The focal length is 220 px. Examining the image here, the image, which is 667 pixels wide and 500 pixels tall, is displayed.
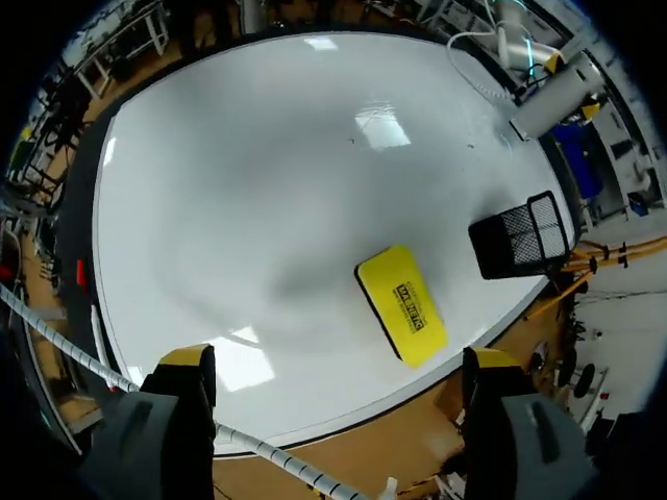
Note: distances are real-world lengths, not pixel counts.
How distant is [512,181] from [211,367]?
42.0 centimetres

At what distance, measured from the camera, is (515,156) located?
27.3cm

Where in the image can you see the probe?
[558, 99]

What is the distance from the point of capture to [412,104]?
247 mm

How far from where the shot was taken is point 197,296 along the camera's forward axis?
17.8 centimetres

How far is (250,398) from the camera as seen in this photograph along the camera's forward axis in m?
0.17

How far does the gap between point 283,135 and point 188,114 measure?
0.16 m

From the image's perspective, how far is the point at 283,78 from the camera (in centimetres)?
22.6

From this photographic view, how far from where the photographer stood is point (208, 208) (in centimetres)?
19.1

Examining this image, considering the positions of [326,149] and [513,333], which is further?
[513,333]

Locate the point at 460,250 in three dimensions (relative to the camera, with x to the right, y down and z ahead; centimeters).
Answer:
(13.9, -0.5, 22.5)

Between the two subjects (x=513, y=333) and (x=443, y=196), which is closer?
(x=443, y=196)

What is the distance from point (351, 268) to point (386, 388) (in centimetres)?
13.1

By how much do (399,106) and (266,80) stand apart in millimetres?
189

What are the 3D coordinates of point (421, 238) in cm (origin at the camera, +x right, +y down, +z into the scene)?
(8.7, -1.8, 21.9)

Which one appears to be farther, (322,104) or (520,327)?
(520,327)

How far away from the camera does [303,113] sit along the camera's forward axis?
0.22 m

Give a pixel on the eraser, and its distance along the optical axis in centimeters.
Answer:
(403,304), 18.2 centimeters

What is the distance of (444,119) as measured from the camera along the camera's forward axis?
0.831ft
